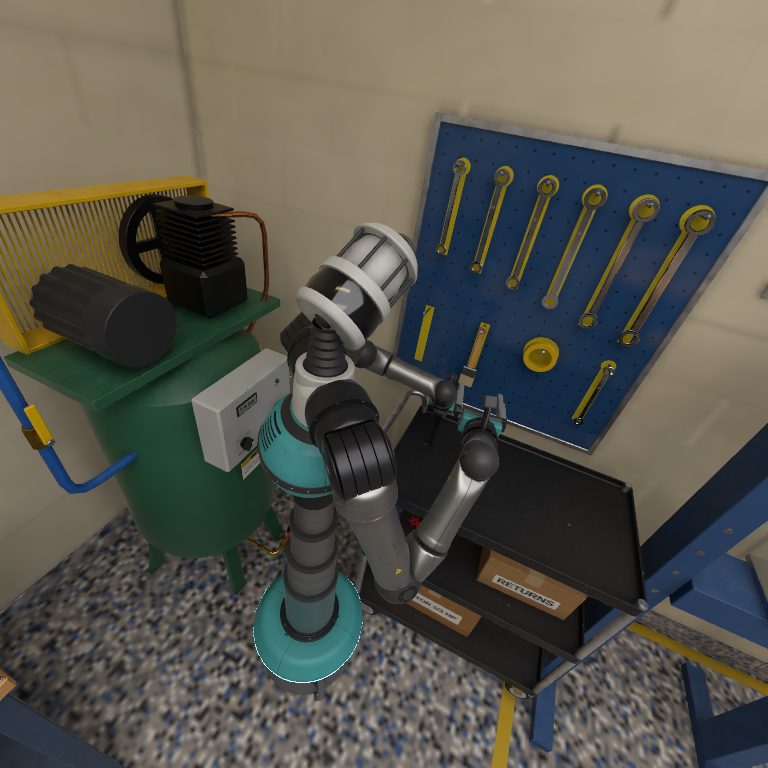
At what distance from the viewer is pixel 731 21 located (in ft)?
2.575

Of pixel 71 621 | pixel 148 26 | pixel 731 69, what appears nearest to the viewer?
pixel 731 69

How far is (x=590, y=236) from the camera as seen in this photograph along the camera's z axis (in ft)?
3.483

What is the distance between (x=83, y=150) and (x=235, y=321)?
2.190 feet

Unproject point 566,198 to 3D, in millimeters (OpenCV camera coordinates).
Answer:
(503, -511, 1039)

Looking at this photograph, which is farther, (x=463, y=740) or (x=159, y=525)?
(x=463, y=740)

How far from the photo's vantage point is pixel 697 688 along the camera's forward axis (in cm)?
155.3

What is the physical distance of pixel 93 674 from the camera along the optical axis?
136.2 cm

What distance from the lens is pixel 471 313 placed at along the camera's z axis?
4.336 ft

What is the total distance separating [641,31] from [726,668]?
7.854 feet

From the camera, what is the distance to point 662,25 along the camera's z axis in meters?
0.825

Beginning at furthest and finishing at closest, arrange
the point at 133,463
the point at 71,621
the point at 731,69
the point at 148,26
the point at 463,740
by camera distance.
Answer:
the point at 71,621
the point at 463,740
the point at 148,26
the point at 133,463
the point at 731,69

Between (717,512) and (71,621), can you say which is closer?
(717,512)

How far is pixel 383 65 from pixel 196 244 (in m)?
0.733

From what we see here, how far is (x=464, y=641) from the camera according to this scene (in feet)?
4.835

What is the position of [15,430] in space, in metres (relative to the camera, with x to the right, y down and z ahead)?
(-1.190, 0.150, 1.219)

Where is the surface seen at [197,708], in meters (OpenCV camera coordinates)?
(-0.656, 1.142, 1.328)

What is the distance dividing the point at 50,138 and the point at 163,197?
1.025 feet

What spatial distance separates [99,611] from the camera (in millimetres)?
1516

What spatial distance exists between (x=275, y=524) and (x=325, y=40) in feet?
6.081

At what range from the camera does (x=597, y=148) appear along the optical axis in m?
0.954

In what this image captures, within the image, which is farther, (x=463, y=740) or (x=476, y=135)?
(x=463, y=740)

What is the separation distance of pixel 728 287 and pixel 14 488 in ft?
7.465
